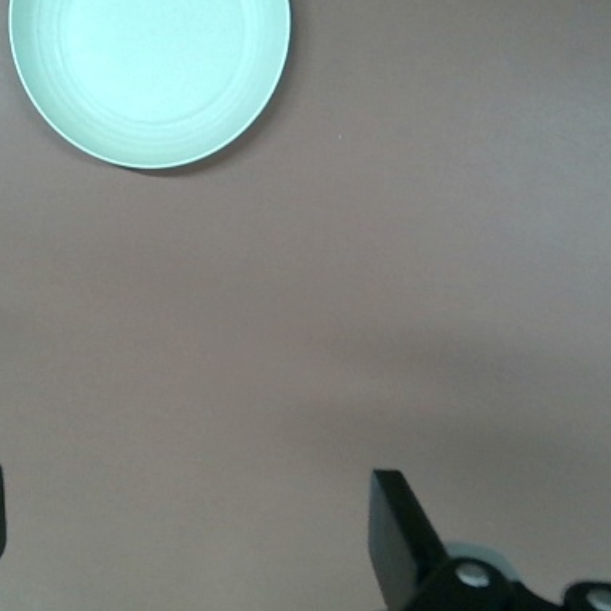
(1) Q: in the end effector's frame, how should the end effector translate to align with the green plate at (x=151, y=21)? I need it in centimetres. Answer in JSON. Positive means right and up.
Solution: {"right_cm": -5, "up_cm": 21}
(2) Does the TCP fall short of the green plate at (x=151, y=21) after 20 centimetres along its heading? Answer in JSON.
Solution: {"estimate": true}
